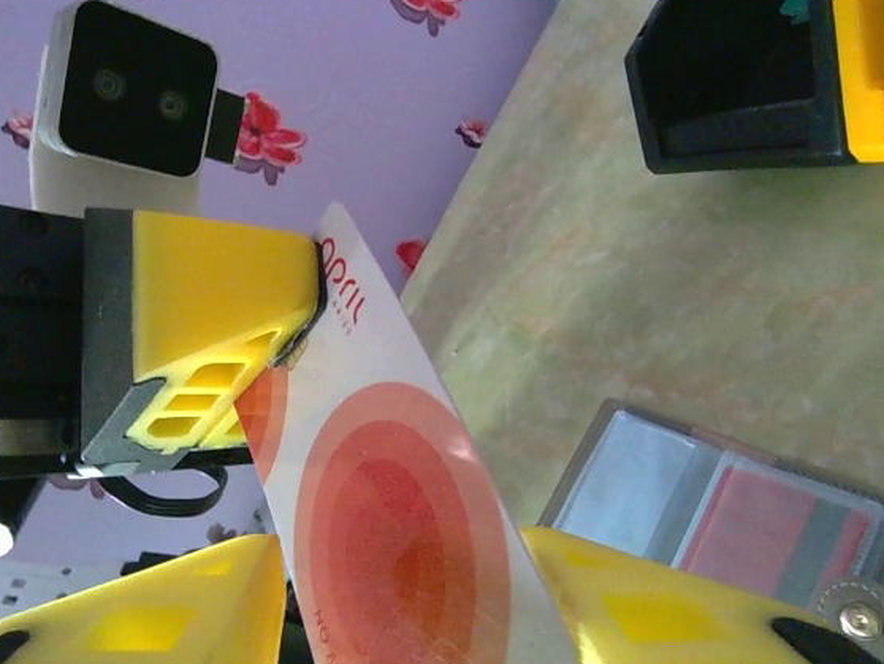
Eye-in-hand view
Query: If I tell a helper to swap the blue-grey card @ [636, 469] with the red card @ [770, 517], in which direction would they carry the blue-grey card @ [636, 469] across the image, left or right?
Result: Right.
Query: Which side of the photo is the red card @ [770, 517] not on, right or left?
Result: Left.
